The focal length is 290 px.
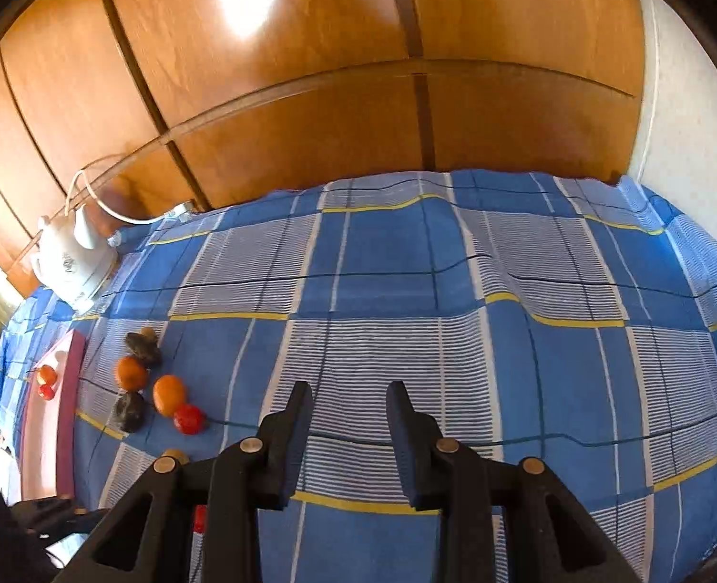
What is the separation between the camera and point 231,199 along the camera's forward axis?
1.490 feet

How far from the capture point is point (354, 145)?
38.0cm

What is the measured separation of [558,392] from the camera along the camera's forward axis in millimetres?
171

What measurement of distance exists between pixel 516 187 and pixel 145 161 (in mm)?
592

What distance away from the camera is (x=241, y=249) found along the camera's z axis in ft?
1.147

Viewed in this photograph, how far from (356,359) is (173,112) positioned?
44.4 cm

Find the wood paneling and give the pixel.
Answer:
(245,1)

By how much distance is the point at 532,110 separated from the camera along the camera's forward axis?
0.300 metres

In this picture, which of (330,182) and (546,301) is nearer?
(546,301)

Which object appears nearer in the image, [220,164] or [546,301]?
[546,301]

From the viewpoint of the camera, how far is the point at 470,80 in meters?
0.287

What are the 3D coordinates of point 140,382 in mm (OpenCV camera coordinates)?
(-227, 91, 232)

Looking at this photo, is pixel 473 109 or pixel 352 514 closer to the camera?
pixel 352 514

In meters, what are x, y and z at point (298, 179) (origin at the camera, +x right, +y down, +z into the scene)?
(-0.091, -0.175, 0.426)

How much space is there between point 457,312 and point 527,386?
0.285ft

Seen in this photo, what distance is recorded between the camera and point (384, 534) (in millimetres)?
137

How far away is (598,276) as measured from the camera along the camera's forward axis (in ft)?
0.754

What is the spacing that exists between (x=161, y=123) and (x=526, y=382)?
22.46 inches
